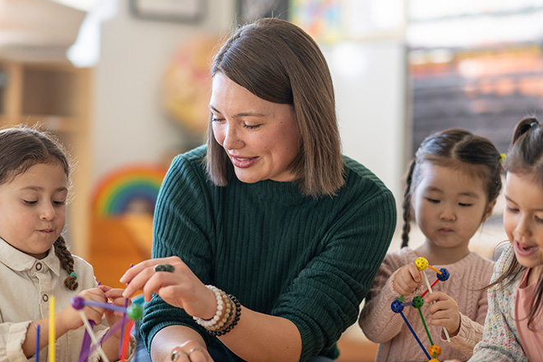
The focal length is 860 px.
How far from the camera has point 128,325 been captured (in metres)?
1.35

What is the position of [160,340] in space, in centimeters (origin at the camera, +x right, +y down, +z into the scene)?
(-18, 26, 142)

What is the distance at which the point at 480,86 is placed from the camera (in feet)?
13.1

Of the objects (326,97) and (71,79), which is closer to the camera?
(326,97)

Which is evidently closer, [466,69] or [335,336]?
[335,336]

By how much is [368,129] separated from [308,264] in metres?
2.85

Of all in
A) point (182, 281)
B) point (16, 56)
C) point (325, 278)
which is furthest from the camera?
point (16, 56)

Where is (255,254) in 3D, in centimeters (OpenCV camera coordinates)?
(-3, 14, 162)

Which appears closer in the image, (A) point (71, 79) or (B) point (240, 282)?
(B) point (240, 282)

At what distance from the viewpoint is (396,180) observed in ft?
13.9

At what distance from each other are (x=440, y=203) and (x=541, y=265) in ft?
1.59

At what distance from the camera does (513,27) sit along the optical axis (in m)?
3.87

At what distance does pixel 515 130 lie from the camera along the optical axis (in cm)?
136

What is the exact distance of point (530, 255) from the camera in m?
1.24

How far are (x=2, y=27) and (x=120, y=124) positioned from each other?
938 millimetres

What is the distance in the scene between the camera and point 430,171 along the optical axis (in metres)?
1.77

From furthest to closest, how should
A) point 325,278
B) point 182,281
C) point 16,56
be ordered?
point 16,56 → point 325,278 → point 182,281

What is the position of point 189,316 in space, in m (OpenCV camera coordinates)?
(-0.14, 0.24, 1.50)

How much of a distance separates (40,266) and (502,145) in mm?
2724

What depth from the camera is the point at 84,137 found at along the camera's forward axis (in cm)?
403

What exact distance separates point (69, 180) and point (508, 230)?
0.82 m

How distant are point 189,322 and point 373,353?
105 inches

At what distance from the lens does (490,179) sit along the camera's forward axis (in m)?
1.79
